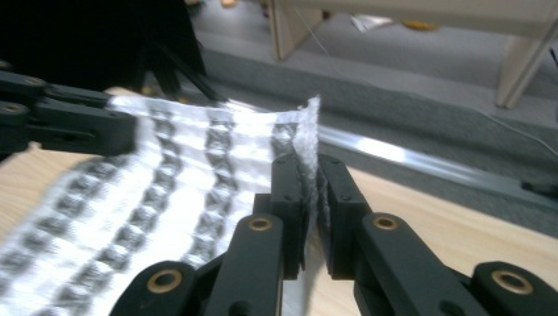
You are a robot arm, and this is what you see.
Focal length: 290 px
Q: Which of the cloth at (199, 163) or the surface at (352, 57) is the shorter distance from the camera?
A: The cloth at (199, 163) is in front.
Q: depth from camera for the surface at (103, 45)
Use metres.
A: That's 1.180 metres.
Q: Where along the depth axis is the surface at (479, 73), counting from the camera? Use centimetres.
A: Close to 148.9 centimetres.
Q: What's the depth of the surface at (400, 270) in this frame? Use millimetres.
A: Maybe 51 millimetres.
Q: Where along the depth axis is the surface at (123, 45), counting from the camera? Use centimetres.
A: It's 126.0 centimetres away.
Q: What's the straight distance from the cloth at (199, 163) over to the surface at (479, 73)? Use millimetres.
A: I get 1795 millimetres.
